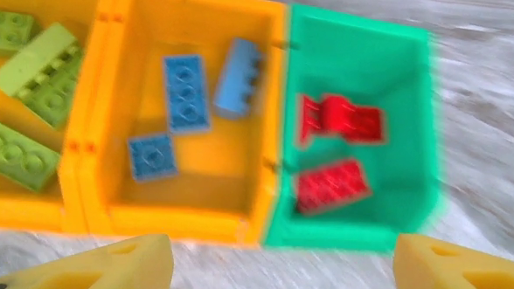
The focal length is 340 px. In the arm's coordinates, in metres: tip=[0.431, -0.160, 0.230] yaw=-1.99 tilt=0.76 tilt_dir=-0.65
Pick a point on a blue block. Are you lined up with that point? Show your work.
Blue block: at (184, 78)
Going straight down, the gripper lands at: (233, 236)
Gap right in the image ≈ -0.045 m
Gap up in the image ≈ 0.125 m
Image right, in the arm's axes = (cos(yaw), sin(yaw)) = (cos(-1.99), sin(-1.99)) = (-0.407, -0.913)
Image up, in the arm's axes = (-sin(yaw), cos(yaw)) = (0.913, -0.407)
Move = gap right × image right + gap up × image up = -0.045 × (-0.407, -0.913) + 0.125 × (0.913, -0.407) = (0.132, -0.010) m
New position = tip + move = (0.431, -0.160) + (0.132, -0.010) = (0.563, -0.170) m
Length of the move = √(0.132² + (-0.010)²) = 0.132 m
Lined up (within 0.02 m)? 0.132 ≥ 0.02, so no
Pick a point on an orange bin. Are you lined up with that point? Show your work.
Orange bin: at (219, 197)
Going straight down, the gripper lands at: (233, 236)
Gap right in the image ≈ -0.010 m
Gap up in the image ≈ 0.030 m
Image right, in the arm's axes = (cos(yaw), sin(yaw)) = (cos(-1.99), sin(-1.99)) = (-0.407, -0.913)
Image up, in the arm's axes = (-sin(yaw), cos(yaw)) = (0.913, -0.407)
Move = gap right × image right + gap up × image up = -0.010 × (-0.407, -0.913) + 0.030 × (0.913, -0.407) = (0.031, -0.003) m
New position = tip + move = (0.431, -0.160) + (0.031, -0.003) = (0.462, -0.163) m
Length of the move = √(0.031² + (-0.003)²) = 0.031 m
Lined up (within 0.02 m)? 0.031 ≥ 0.02, so no
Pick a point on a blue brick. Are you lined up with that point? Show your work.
Blue brick: at (235, 88)
Going straight down, the gripper lands at: (233, 236)
Gap right in the image ≈ -0.003 m
Gap up in the image ≈ 0.115 m
Image right, in the arm's axes = (cos(yaw), sin(yaw)) = (cos(-1.99), sin(-1.99)) = (-0.407, -0.913)
Image up, in the arm's axes = (-sin(yaw), cos(yaw)) = (0.913, -0.407)
Move = gap right × image right + gap up × image up = -0.003 × (-0.407, -0.913) + 0.115 × (0.913, -0.407) = (0.106, -0.044) m
New position = tip + move = (0.431, -0.160) + (0.106, -0.044) = (0.537, -0.204) m
Length of the move = √(0.106² + (-0.044)²) = 0.115 m
Lined up (within 0.02 m)? 0.115 ≥ 0.02, so no
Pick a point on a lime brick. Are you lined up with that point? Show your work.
Lime brick: at (22, 159)
Going straight down, the gripper lands at: (233, 236)
Gap right in the image ≈ -0.159 m
Gap up in the image ≈ 0.055 m
Image right, in the arm's axes = (cos(yaw), sin(yaw)) = (cos(-1.99), sin(-1.99)) = (-0.407, -0.913)
Image up, in the arm's axes = (-sin(yaw), cos(yaw)) = (0.913, -0.407)
Move = gap right × image right + gap up × image up = -0.159 × (-0.407, -0.913) + 0.055 × (0.913, -0.407) = (0.115, 0.123) m
New position = tip + move = (0.431, -0.160) + (0.115, 0.123) = (0.546, -0.037) m
Length of the move = √(0.115² + 0.123²) = 0.168 m
Lined up (within 0.02 m)? 0.168 ≥ 0.02, so no
